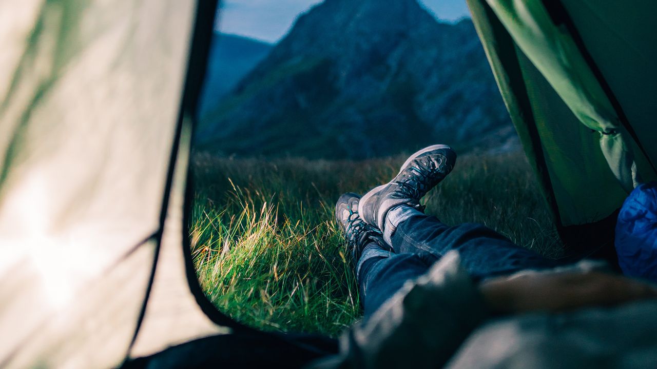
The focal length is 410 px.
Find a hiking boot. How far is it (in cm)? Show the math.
Position in the image: (408, 184)
Opposite edges: (363, 219), (452, 149)
Size in the image = √((452 - 363)² + (219 - 149)²) = 113 px
True size ≈ 27.0 cm
Depth = focal length × true size / size in the image = 410 × 27.0 / 113 = 98.0 cm
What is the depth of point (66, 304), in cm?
47.6
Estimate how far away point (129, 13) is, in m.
0.477
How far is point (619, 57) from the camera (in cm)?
78.6
